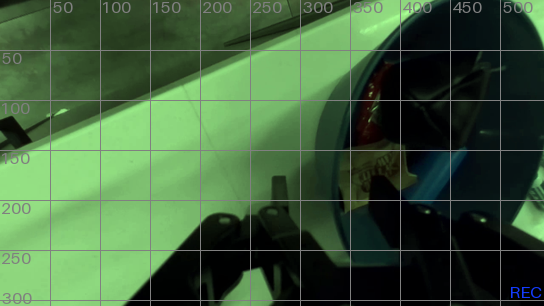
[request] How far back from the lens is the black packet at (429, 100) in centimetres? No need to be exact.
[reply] About 17 centimetres
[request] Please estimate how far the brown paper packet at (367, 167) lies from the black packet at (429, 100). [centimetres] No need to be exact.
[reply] About 6 centimetres
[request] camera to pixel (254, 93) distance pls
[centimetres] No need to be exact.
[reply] About 19 centimetres
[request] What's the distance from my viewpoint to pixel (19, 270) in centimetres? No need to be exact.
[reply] About 16 centimetres
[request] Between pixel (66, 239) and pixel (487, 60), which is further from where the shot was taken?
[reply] Pixel (487, 60)
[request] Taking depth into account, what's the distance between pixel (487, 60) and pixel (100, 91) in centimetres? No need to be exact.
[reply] About 93 centimetres
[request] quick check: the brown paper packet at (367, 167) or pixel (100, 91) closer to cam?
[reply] The brown paper packet at (367, 167)
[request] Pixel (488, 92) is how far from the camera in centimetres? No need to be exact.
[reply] About 21 centimetres
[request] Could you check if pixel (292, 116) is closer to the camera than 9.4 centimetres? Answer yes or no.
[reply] No
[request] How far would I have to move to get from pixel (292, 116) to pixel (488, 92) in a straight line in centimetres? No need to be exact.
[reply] About 14 centimetres
